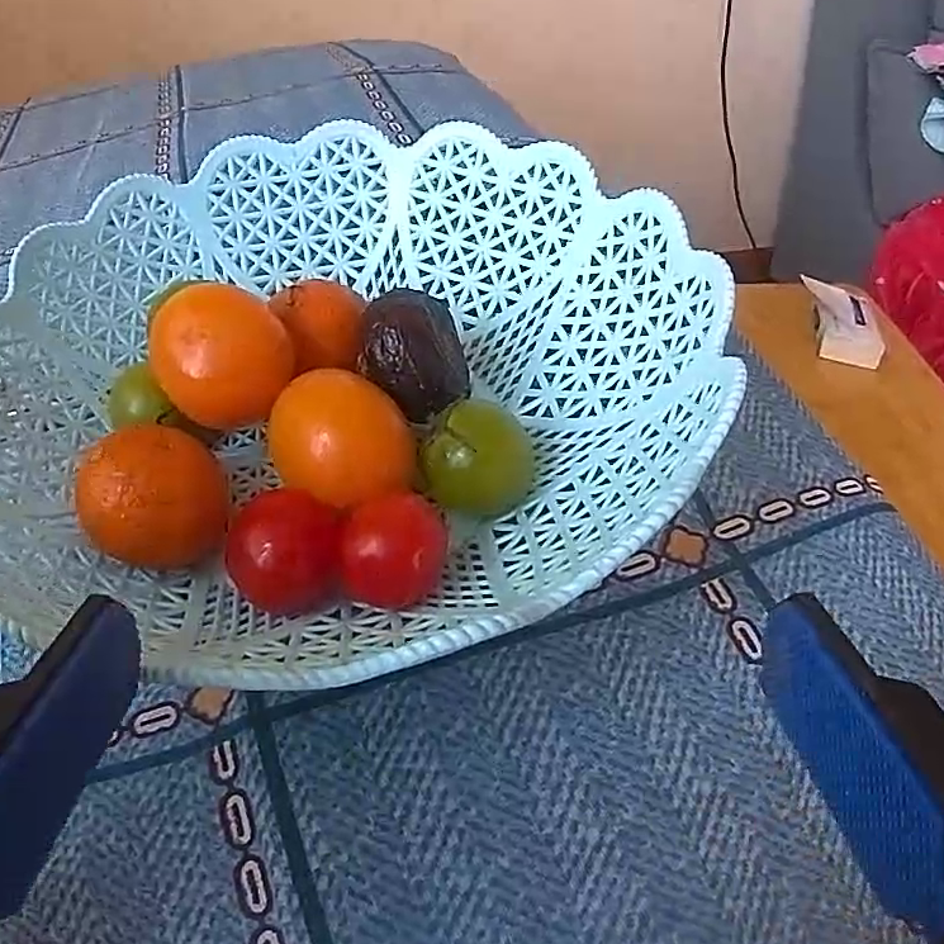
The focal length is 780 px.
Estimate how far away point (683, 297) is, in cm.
20.1
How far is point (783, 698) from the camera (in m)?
0.099
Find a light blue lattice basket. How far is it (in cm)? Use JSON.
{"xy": [589, 313], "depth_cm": 23.3}
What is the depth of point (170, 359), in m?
0.197
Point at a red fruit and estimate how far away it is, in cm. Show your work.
Pixel: (392, 541)
Edge pixels: (393, 493), (393, 610)
Size in the image = 610 - 493 = 117 px
Real size ~ 2.6 cm
Depth = focal length * real size / size in the image = 780 * 2.6 / 117 = 17.3 cm
